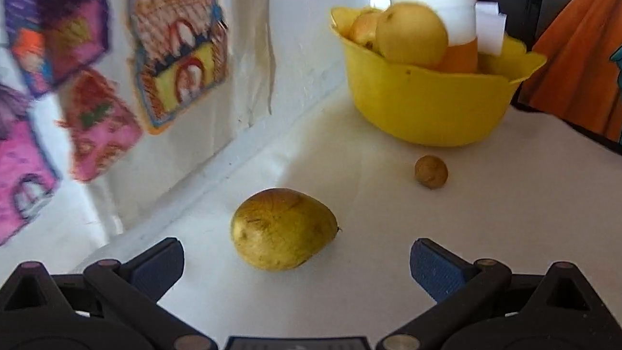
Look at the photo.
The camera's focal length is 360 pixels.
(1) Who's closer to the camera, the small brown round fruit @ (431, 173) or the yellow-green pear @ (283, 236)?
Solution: The yellow-green pear.
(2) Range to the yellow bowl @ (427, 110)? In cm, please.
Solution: 28.1 cm.
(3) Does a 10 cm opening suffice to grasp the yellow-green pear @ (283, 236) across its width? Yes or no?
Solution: Yes.
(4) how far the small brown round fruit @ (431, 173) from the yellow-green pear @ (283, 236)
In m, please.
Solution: 0.148 m.
